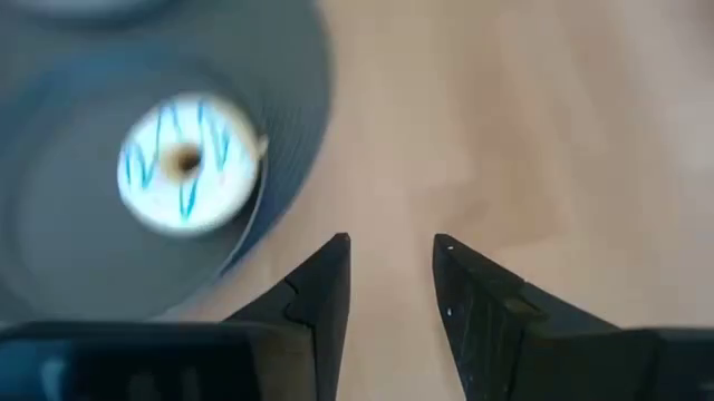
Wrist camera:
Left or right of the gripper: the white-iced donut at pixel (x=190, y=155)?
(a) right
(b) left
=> (b) left
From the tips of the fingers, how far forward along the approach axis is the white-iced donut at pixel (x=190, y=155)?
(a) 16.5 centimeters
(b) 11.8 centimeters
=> (b) 11.8 centimeters
